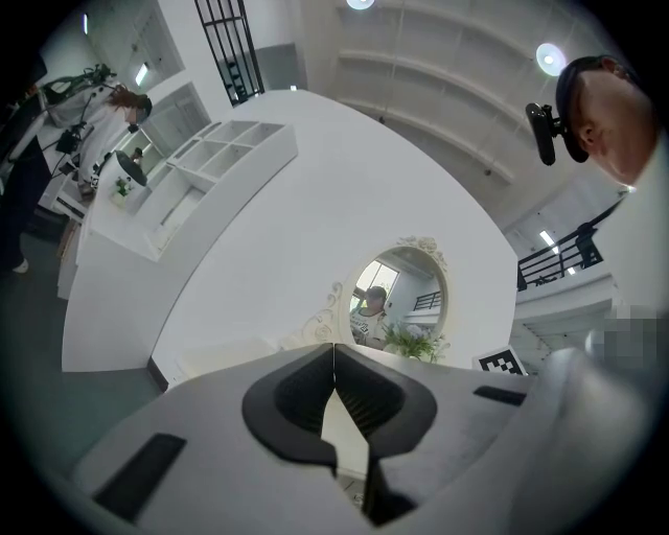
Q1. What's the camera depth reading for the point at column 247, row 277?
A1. approx. 75 cm

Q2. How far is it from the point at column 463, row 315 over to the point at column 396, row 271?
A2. approx. 44 cm

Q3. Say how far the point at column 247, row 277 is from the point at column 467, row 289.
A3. approx. 118 cm

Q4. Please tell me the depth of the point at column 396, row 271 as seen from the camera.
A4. approx. 76 cm

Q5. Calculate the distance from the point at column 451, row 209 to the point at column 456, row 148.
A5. approx. 448 cm

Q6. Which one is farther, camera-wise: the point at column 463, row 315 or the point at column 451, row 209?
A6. the point at column 451, row 209

